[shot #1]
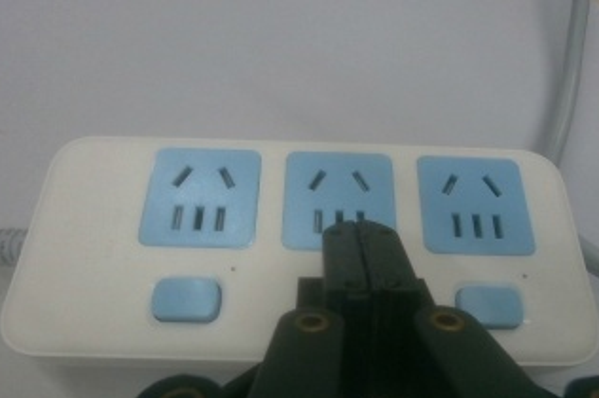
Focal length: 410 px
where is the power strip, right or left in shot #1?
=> left
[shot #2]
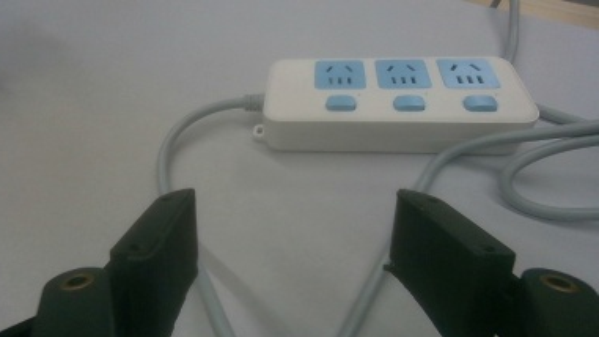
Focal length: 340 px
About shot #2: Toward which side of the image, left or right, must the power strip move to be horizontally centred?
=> left
